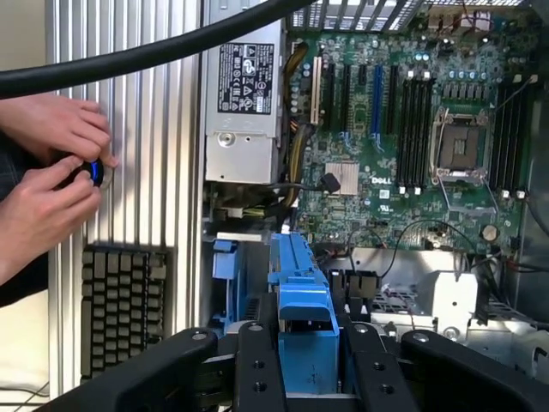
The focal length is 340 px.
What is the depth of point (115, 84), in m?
0.488
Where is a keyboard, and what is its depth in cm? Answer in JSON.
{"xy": [123, 281], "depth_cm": 47.8}
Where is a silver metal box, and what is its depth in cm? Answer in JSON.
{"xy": [243, 81], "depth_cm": 31.3}
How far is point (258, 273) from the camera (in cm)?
47.2
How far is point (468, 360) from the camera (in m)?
0.090
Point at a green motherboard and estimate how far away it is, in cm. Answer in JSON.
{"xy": [383, 87], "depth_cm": 45.0}
